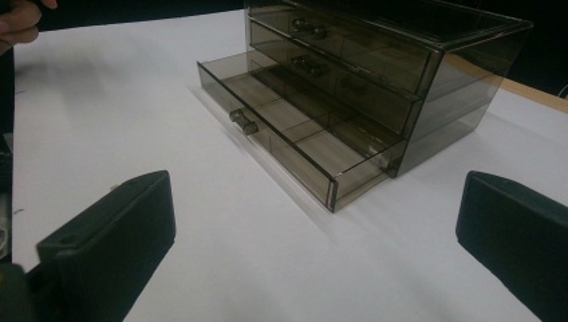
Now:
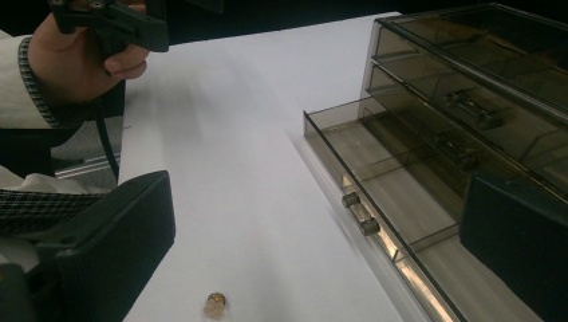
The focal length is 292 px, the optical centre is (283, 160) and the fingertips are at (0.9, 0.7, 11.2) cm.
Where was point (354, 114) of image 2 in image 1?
[244, 67]
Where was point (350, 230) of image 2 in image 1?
[238, 138]
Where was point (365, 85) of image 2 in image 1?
[247, 40]
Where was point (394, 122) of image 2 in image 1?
[279, 69]
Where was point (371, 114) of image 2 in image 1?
[261, 67]
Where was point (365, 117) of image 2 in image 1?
[254, 70]
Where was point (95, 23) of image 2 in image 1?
out of view
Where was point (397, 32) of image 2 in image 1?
out of view
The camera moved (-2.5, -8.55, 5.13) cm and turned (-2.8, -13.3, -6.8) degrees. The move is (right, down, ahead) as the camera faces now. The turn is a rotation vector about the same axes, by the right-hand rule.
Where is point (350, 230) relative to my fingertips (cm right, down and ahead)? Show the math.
Match in image 1: (238, 138)
Lens distortion: small
Corrected for the turn = (238, 138) rotated by (2.8, 13.3, 6.8) degrees = (310, 123)
Parallax in y = 123 - 230 = -107 px
Pixels from centre = 123 - 160 = -37 px
Depth = (focal length × move down - pixels from centre × move ahead) / parallax = (292 × (-8.55) - (-37) × 5.13) / (-107) = (-2496.6 - (-189.81)) / (-107) = -2306.79 / (-107) = 21.6 cm
Right of the camera = (x - centre x) × depth / focal length = (350 - 283) × 21.6 / 292 = 5.0 cm
Down from the camera = (y - centre y) × depth / focal length = (230 - 160) × 21.6 / 292 = 5.2 cm
Offset = (right, down, depth) - fingertips = (5.0, 5.2, 21.6) - (0.9, 0.7, 11.2) = (4.1, 4.5, 10.4) cm
Between the fingers? no
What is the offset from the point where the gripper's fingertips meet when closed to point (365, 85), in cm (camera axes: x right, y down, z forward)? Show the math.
Match in image 1: (247, 40)
Lens distortion: small
Corrected for the turn = (247, 40) rotated by (2.8, 13.3, 6.8) degrees = (331, 23)
Parallax in y = 23 - 85 = -62 px
Pixels from centre = 23 - 160 = -137 px
Depth = (focal length × move down - pixels from centre × move ahead) / parallax = (292 × (-8.55) - (-137) × 5.13) / (-62) = (-2496.6 - (-702.81)) / (-62) = -1793.79 / (-62) = 28.9 cm
Right of the camera = (x - centre x) × depth / focal length = (365 - 283) × 28.9 / 292 = 8.1 cm
Down from the camera = (y - centre y) × depth / focal length = (85 - 160) × 28.9 / 292 = -7.4 cm
Offset = (right, down, depth) - fingertips = (8.1, -7.4, 28.9) - (0.9, 0.7, 11.2) = (7.2, -8.1, 17.7) cm
Between the fingers? no
